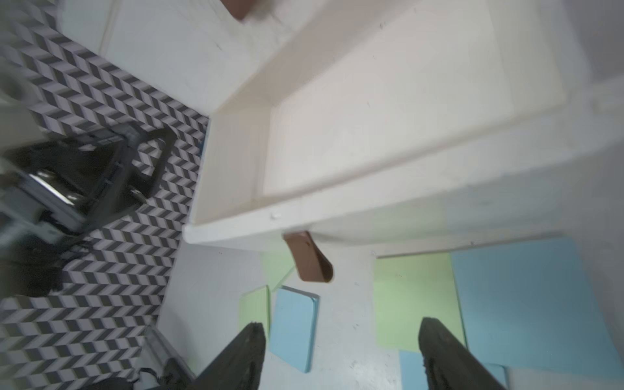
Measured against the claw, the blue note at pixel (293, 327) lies left.
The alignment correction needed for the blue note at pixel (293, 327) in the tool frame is 0.042 m to the left and 0.166 m down.
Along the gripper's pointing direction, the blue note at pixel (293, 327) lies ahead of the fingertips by 0.117 m.
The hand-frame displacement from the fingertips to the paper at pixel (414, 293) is 0.078 m to the right, 0.070 m down and 0.081 m forward.
